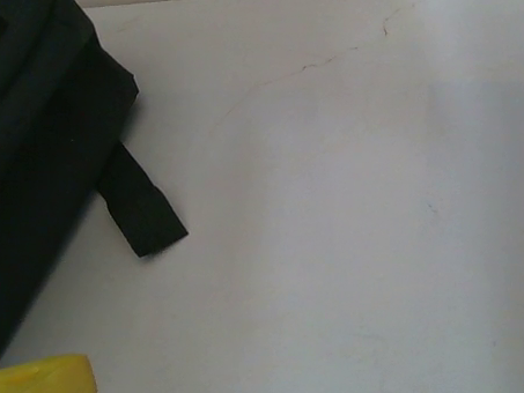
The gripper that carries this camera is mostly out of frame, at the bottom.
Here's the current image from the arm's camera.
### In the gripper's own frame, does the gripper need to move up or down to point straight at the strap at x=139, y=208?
Move the gripper down.

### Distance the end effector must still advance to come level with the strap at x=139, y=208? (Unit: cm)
13.6cm forward.

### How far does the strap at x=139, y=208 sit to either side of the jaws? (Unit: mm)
Close to 91mm left.

